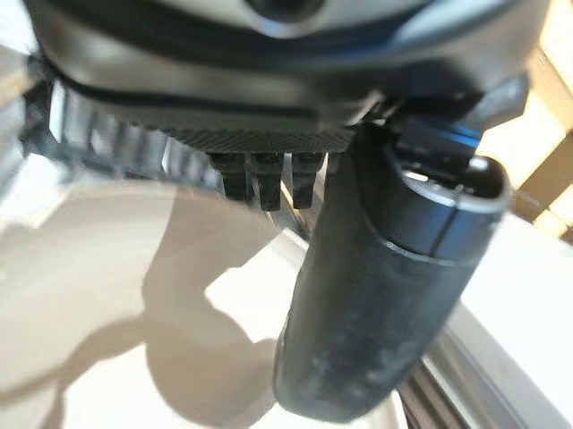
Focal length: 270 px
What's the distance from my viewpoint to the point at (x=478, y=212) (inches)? Maybe 2.0 inches.
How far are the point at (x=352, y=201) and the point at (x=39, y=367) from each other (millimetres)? I get 171 millimetres.
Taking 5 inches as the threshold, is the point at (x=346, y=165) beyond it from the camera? No.
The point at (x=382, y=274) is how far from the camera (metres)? 0.061 metres.
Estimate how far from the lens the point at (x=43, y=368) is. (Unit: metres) The camera is 0.133 metres from the point at (x=43, y=368).
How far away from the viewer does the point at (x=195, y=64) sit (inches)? Roughly 1.8 inches from the viewpoint.
